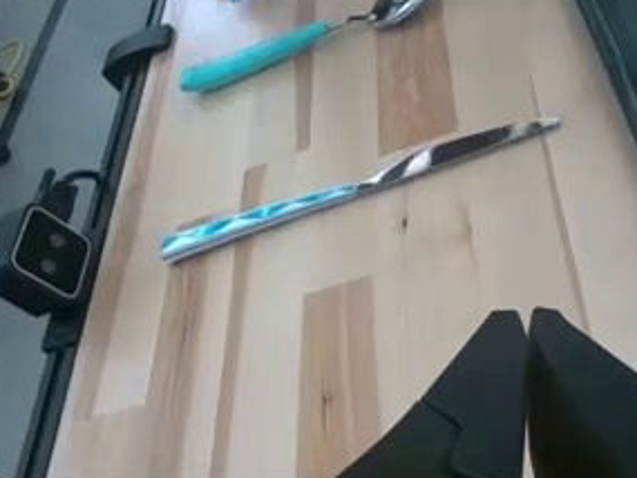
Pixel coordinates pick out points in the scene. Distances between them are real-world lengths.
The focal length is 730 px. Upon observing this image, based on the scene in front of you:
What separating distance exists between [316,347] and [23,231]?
18.2 cm

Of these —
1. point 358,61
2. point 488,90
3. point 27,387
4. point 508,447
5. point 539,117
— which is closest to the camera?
point 508,447

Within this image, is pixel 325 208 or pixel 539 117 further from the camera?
pixel 325 208

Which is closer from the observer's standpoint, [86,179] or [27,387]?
[86,179]

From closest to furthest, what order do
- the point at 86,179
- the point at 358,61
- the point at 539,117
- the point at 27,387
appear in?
the point at 539,117 → the point at 358,61 → the point at 86,179 → the point at 27,387

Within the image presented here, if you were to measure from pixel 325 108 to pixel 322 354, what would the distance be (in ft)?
0.537

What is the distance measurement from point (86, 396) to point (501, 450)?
37.3 centimetres

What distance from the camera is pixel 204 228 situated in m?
0.422

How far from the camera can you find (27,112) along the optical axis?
259.5 centimetres

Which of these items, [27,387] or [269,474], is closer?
[269,474]

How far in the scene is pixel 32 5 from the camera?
3134 millimetres

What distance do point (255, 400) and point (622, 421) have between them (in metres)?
0.290

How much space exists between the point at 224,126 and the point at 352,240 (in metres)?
0.152

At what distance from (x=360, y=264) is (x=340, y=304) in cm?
2.2

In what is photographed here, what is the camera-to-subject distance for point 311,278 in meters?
0.370

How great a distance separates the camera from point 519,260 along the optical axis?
0.312 metres

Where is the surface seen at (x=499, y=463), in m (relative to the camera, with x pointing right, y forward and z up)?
(0.015, 0.061, -0.019)

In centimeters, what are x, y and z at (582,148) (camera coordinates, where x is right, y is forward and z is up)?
(12.4, 32.7, 4.3)

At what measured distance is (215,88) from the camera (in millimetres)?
510

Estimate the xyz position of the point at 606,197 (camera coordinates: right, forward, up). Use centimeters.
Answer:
(12.7, 30.5, 1.8)

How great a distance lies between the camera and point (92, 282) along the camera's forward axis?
45.4 cm

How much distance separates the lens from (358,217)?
376mm

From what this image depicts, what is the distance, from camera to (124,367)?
1.322ft
